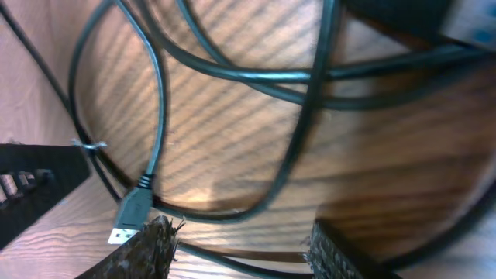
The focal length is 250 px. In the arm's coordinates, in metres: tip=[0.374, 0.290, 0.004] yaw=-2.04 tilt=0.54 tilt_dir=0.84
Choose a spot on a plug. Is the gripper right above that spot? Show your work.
Plug: pixel (135, 206)
Spot straight below the gripper: (264, 209)
Offset right in the picture ≈ -0.077 m
Offset up in the picture ≈ -0.018 m
Picture right, in the arm's axes = (cos(yaw), sin(yaw)) = (cos(-2.04), sin(-2.04)) = (-0.452, -0.892)
Picture up, in the arm's axes = (-sin(yaw), cos(yaw)) = (0.892, -0.452)
Move = offset right × picture right + offset up × picture up = -0.077 × (-0.452, -0.892) + (-0.018) × (0.892, -0.452) = (0.019, 0.077) m
New position = tip + move = (0.374, 0.290) + (0.019, 0.077) = (0.393, 0.367) m
Length of the move = √(0.019² + 0.077²) = 0.079 m
Lined up (within 0.02 m)? 0.079 ≥ 0.02, so no
